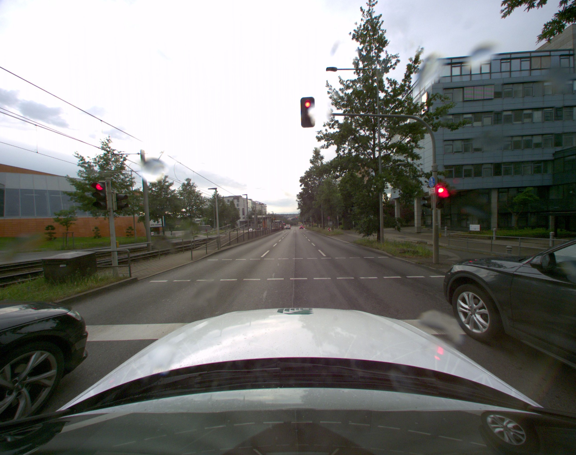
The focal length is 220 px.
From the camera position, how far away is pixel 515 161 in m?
28.8

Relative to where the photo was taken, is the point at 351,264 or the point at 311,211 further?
the point at 311,211

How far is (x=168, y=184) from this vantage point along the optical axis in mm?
40772

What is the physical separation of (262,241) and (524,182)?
1391 inches

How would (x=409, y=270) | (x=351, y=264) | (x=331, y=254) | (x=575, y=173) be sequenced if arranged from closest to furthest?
(x=409, y=270)
(x=351, y=264)
(x=331, y=254)
(x=575, y=173)

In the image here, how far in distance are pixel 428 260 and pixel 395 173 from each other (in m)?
6.76

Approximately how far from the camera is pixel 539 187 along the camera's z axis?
29015mm

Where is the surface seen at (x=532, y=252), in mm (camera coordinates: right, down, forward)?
(2489, 264, 2229)

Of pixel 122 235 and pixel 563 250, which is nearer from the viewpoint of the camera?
pixel 563 250

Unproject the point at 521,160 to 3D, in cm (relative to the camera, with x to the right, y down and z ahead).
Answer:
(3024, -858, 2844)

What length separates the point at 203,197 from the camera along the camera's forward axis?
177ft

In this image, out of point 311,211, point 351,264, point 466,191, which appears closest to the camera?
point 351,264

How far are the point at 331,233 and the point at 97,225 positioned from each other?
43.7m

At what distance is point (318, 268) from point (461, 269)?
5.23 meters

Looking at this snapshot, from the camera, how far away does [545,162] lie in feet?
93.5

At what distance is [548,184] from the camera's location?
2859 cm

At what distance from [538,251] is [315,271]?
216 inches

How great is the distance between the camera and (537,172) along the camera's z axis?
1307 inches

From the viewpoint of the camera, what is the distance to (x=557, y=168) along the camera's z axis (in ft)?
95.1

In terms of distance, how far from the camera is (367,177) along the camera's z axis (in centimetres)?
1783

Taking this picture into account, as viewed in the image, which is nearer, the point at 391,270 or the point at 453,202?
the point at 391,270

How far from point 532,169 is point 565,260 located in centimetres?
4013

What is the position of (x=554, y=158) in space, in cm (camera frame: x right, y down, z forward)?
(3435, -882, 2825)
